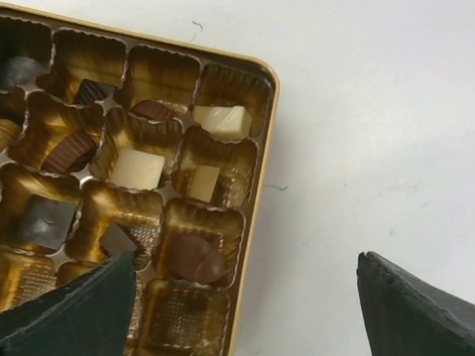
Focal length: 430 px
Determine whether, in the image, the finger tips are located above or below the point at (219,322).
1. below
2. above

2

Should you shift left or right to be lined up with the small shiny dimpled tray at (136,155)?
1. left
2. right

1

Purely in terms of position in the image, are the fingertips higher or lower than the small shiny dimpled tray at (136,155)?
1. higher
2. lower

2

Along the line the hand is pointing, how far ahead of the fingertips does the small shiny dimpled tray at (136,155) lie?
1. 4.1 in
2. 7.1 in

1

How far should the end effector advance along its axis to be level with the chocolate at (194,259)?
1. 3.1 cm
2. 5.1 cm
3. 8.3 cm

2

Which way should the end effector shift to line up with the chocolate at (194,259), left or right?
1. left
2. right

1

